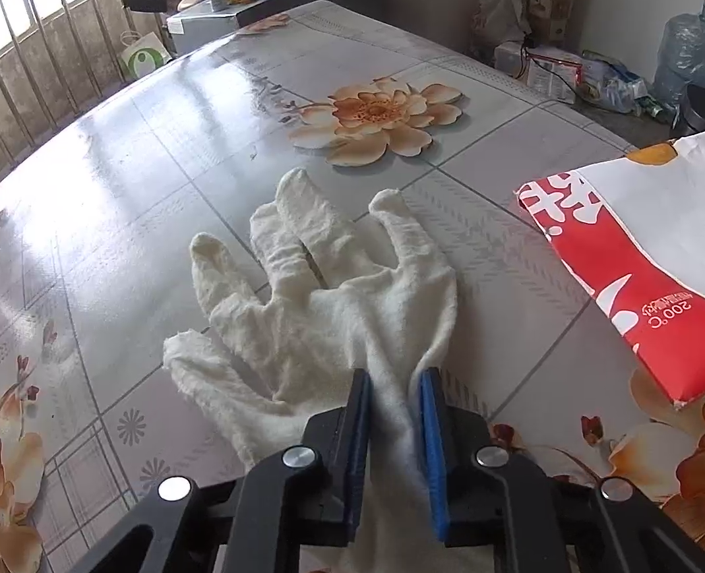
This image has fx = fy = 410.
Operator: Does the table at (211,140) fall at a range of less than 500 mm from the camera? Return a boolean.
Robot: True
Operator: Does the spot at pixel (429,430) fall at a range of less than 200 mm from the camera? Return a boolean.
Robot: True
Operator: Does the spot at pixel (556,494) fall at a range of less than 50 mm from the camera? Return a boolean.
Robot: False
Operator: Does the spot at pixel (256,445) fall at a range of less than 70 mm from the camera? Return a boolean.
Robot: False
